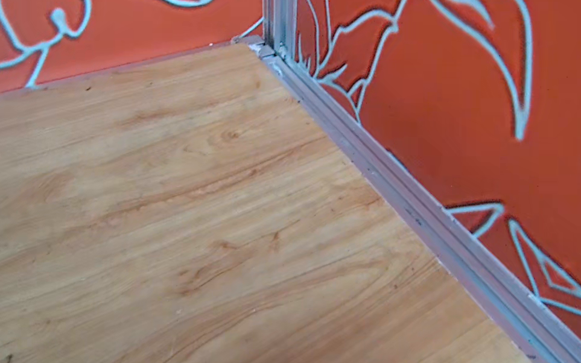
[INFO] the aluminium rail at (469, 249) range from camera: 371 mm
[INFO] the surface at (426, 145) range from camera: 404 mm
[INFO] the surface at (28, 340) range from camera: 259 mm
